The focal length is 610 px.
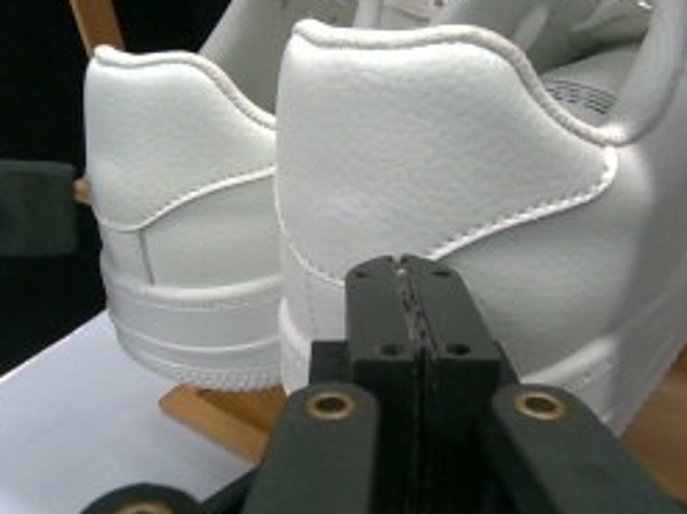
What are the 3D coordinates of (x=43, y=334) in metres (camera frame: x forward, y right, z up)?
(1.390, -0.695, -0.181)

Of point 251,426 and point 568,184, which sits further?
point 251,426

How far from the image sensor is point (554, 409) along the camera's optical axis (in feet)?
0.230

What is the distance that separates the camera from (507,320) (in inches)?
4.66

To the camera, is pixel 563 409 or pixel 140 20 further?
pixel 140 20

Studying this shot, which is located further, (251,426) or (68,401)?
(68,401)

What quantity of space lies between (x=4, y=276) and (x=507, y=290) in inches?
55.10

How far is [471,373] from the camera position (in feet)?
0.257

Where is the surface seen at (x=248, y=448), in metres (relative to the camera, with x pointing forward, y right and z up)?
(0.406, -0.064, -0.130)

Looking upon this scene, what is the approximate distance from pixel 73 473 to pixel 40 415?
7.8 centimetres

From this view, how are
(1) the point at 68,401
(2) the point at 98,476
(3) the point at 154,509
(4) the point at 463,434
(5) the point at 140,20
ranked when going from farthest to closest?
(5) the point at 140,20
(1) the point at 68,401
(2) the point at 98,476
(4) the point at 463,434
(3) the point at 154,509

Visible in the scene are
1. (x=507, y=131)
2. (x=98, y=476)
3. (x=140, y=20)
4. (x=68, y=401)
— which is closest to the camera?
(x=507, y=131)

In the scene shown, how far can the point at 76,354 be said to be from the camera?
0.530m

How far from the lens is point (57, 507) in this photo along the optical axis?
0.398 meters

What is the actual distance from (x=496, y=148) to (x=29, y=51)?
129.5 cm

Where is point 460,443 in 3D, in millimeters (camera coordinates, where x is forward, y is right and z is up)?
(80, 16, -25)

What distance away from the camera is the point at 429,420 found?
0.080 m

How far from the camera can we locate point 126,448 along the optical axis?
1.414 ft

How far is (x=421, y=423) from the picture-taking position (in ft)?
0.267

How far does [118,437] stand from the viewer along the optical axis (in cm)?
44.1

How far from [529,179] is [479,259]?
1.8cm

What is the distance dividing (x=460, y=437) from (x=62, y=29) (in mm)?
1341
